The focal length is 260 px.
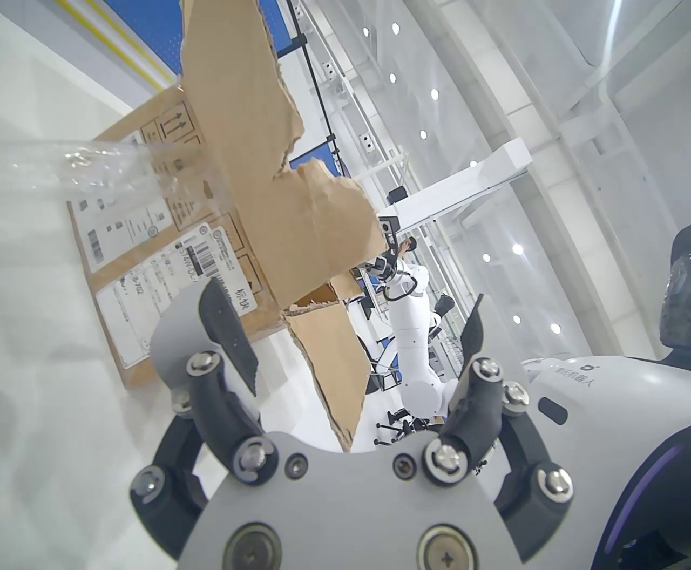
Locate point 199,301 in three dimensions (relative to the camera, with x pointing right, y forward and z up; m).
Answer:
(-0.055, 0.092, -0.006)

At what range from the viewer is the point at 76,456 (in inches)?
6.56

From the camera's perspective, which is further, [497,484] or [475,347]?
[497,484]

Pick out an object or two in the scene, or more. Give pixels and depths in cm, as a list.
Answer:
- labelled side wall (151, 236): 20.4 cm

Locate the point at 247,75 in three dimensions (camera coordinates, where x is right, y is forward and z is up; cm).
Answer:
(-6.3, 15.0, 12.7)

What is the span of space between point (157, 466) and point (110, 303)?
21.0cm

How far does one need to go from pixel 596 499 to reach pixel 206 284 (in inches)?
17.18

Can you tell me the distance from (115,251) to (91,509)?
0.193m

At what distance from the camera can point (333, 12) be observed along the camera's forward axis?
20.426 ft

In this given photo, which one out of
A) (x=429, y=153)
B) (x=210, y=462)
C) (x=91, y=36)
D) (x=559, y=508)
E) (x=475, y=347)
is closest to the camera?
(x=559, y=508)

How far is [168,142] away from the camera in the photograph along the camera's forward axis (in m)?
0.202

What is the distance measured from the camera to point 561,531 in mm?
267

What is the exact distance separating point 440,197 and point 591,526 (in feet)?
17.319

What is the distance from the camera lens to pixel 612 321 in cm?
411.9

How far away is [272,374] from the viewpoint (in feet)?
1.564

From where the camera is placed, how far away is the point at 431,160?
6292 millimetres

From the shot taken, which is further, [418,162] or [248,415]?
[418,162]

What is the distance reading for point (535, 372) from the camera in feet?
1.614
